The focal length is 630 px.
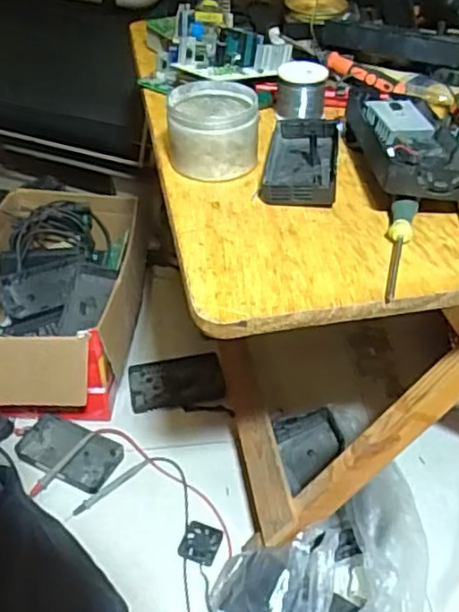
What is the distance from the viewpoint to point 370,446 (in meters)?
0.74

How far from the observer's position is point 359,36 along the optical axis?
70.0cm

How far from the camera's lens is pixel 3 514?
32.5 centimetres

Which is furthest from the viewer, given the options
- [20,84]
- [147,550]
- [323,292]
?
[20,84]

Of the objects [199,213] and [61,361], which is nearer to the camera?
[199,213]

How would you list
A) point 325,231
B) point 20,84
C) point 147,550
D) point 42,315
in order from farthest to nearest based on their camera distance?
1. point 20,84
2. point 42,315
3. point 147,550
4. point 325,231

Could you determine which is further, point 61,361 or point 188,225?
point 61,361

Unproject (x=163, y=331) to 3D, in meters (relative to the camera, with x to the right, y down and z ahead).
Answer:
(-0.127, 0.047, 1.240)

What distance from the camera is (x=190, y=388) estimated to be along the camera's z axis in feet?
3.56

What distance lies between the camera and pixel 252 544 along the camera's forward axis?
2.834 ft

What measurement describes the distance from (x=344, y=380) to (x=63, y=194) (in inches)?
24.79

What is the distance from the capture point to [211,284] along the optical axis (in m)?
0.46

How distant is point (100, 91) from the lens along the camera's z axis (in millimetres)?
1141

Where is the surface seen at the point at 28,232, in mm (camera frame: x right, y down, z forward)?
(-360, -134, 1145)

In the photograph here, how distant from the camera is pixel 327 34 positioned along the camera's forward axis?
2.397 feet

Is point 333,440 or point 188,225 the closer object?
point 188,225

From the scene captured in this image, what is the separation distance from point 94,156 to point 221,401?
0.53 meters

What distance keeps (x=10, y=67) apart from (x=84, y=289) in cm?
48.5

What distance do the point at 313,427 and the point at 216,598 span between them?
28.7cm

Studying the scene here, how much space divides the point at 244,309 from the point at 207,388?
659 millimetres

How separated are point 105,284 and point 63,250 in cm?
12.1

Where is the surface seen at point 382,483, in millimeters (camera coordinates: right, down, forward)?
(202, 231, 839)

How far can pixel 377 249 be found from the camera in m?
0.49
